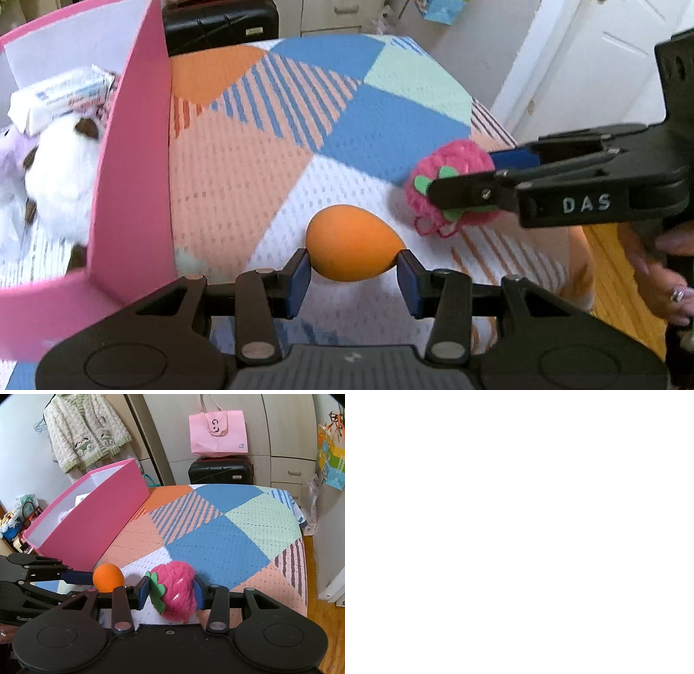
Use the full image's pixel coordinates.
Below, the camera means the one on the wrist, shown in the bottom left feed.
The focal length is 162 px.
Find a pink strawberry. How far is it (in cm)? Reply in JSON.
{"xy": [174, 593], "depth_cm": 12.8}
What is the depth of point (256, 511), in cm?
25.9
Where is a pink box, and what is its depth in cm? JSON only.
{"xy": [91, 521], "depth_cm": 26.5}
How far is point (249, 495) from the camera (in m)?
0.30
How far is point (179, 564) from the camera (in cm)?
14.3
